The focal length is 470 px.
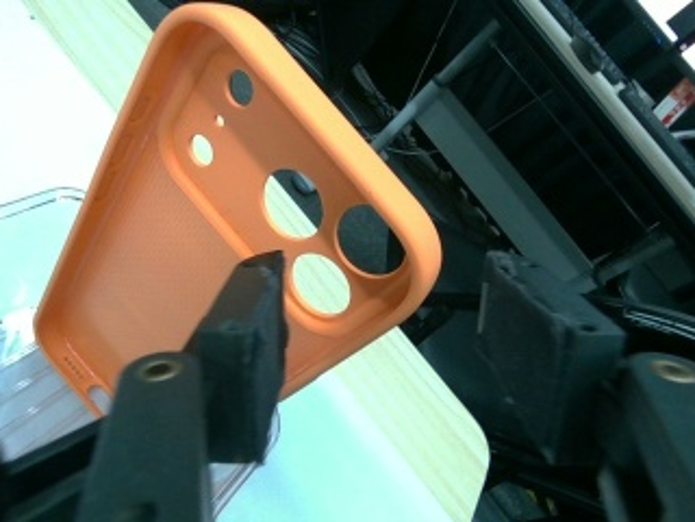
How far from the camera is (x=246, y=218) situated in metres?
0.096

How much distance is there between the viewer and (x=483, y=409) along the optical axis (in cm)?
67.4

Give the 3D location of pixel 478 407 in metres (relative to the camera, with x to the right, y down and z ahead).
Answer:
(0.186, 0.208, 0.669)

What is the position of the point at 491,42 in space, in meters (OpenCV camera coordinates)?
(0.398, -0.602, 1.297)

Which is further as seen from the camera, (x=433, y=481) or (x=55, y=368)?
(x=433, y=481)

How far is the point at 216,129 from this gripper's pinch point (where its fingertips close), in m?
0.051

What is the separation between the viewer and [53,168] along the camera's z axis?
0.728ft

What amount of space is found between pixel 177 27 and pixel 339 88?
5.428ft

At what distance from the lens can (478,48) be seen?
4.280 ft

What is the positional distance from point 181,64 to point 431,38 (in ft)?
5.362

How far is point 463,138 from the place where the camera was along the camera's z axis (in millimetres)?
1466

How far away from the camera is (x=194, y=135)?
9.3 centimetres

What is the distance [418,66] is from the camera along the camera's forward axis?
1606 mm

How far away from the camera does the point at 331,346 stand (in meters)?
0.093

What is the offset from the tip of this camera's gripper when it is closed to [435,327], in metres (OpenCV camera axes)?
(0.109, 0.082, 0.517)

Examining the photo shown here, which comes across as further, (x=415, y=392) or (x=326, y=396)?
(x=415, y=392)

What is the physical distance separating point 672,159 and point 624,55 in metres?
0.424

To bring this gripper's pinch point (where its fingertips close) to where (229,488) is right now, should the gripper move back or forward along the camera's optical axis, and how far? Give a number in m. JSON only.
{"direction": "forward", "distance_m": 0.082}

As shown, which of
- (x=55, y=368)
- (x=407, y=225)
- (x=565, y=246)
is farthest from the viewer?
(x=565, y=246)

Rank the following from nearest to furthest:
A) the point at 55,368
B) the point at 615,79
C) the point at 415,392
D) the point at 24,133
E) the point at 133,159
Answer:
the point at 133,159, the point at 55,368, the point at 24,133, the point at 415,392, the point at 615,79

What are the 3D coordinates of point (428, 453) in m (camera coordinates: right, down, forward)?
(0.053, 0.126, 0.309)

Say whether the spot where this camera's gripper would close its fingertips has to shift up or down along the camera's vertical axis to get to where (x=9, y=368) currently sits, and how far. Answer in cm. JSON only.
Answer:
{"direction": "down", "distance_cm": 3.3}

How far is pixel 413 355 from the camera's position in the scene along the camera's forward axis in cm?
34.9

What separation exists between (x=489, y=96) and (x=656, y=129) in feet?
2.215

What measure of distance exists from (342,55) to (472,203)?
2.553 feet

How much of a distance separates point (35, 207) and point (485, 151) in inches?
55.40

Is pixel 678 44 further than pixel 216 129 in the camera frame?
Yes
